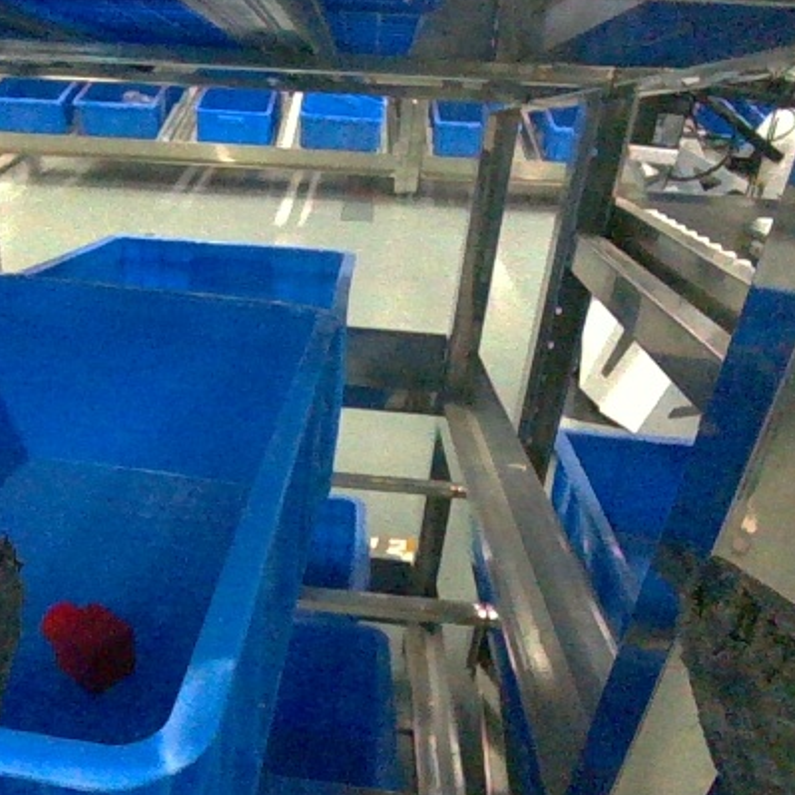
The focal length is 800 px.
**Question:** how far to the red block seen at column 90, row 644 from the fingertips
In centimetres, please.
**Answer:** around 38.5 cm

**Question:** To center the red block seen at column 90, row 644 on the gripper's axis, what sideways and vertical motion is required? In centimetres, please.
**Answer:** 12.0 cm left, then 27.8 cm down

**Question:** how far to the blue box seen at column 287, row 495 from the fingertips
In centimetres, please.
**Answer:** around 27.9 cm

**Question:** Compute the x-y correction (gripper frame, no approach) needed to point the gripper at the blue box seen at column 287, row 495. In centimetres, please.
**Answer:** 0.9 cm left, then 16.2 cm down

